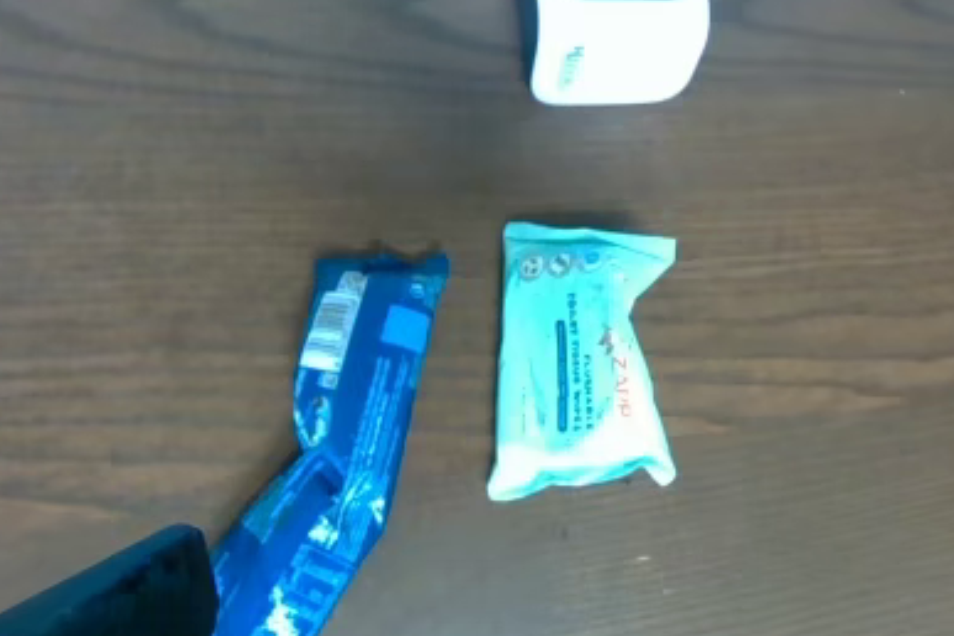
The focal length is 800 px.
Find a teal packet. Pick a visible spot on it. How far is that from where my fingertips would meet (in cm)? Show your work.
Where the fingertips would meet: at (583, 573), depth ~ 9.5 cm
Teal packet: at (580, 435), depth ~ 34.2 cm
Forward = object depth - fingertip depth = 34.2 - 9.5 = 24.7 cm
Right of the fingertips ~ -0.4 cm
Down from the fingertips ~ 2.8 cm
Total distance = sqrt(forward**2 + right**2 + down**2) = sqrt(24.7**2 + (-0.4)**2 + 2.8**2) = 24.9 cm
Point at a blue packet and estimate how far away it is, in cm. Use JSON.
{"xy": [292, 555], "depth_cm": 30.5}
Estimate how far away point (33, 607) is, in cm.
7.1
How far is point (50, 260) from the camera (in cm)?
34.9
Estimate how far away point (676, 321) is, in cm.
41.0
